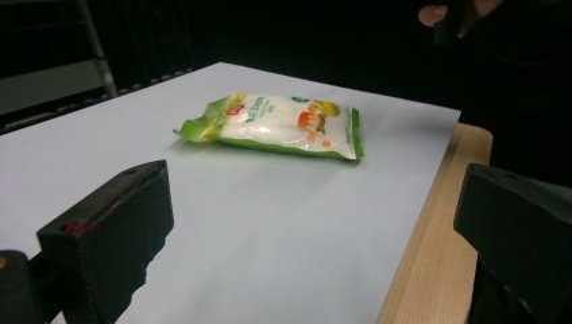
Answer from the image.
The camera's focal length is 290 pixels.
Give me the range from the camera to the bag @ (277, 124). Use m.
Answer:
approximately 0.361 m
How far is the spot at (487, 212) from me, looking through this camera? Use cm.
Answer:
approximately 7.7 cm
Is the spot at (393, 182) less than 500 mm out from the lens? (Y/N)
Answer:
Y
